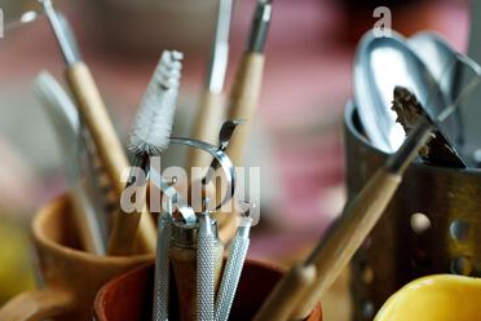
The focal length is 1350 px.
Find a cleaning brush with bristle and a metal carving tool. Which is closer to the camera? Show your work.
Cleaning brush with bristle: pixel (146, 146), depth ≈ 53.5 cm
Metal carving tool: pixel (75, 165), depth ≈ 64.9 cm
Depths: 53.5 < 64.9
Closer to the camera: cleaning brush with bristle
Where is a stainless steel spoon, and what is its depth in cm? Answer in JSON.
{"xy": [383, 82], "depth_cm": 62.4}
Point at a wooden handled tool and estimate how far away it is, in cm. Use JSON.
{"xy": [335, 243], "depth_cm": 49.2}
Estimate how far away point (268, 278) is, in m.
0.560
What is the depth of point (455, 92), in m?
0.633
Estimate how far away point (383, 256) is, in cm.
59.3
